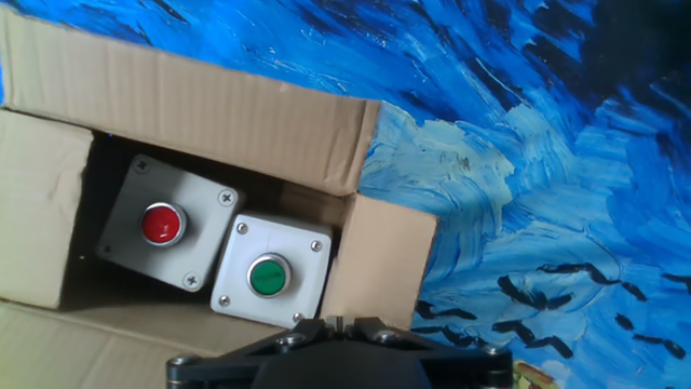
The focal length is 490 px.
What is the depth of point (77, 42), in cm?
24.4
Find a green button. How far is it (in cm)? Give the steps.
Position in the image: (266, 275)
Edge pixels: (249, 287), (287, 264)
Span in pixels = sqrt((287 - 249)^2 + (287 - 264)^2) = 44 px
Physical span: about 2.9 cm
Distance from the camera = focal length * physical span / span in pixels = 490 * 2.9 / 44 = 32.3 cm
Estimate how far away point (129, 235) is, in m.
0.324
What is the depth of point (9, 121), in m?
0.272
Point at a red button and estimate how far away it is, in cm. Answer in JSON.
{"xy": [162, 225], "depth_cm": 31.5}
